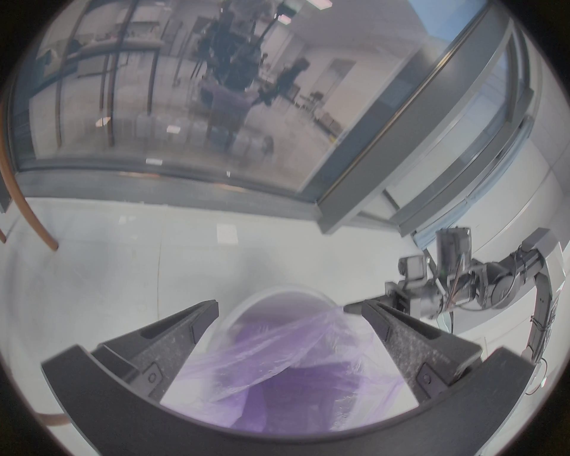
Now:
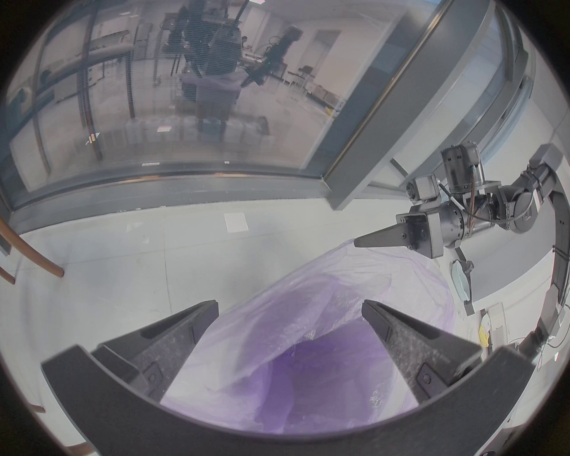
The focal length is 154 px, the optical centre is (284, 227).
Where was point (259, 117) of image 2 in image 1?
[266, 136]
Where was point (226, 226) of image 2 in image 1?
[219, 235]
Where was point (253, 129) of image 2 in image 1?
[259, 146]
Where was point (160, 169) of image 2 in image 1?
[165, 169]
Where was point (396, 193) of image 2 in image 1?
[385, 225]
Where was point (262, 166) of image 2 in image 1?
[262, 182]
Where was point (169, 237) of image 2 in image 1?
[162, 236]
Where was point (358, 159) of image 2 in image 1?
[352, 188]
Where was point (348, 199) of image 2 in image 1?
[337, 225]
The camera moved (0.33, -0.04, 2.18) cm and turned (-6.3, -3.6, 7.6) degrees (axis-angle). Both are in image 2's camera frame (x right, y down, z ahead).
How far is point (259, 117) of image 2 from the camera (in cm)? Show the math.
Same point in image 1: (266, 136)
Lens distortion: too large to triangulate
Depth ≈ 38.4 cm
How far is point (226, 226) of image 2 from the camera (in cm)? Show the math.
Same point in image 1: (219, 235)
Lens distortion: small
Corrected for the turn = (219, 235) rotated by (6.3, 3.6, -7.6) degrees = (231, 226)
Parallax in x = 231 - 226 = 5 px, too small to triangulate
Depth ≈ 44.6 cm
